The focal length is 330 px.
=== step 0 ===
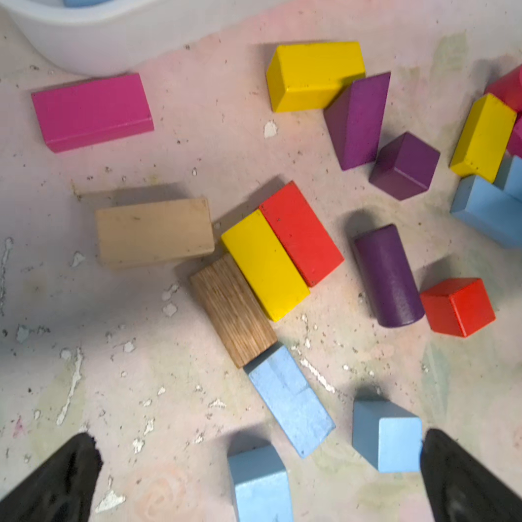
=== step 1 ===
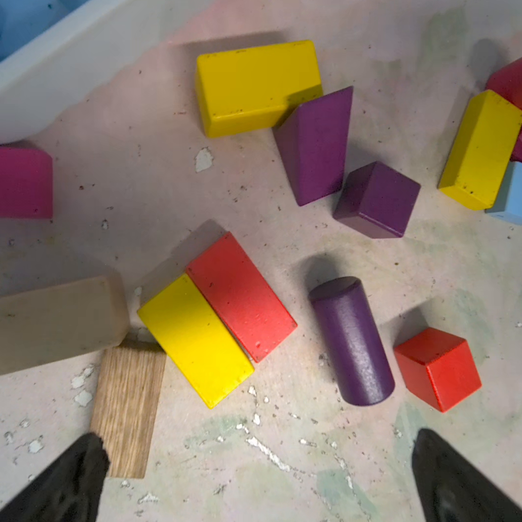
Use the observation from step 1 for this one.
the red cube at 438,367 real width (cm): 4.2
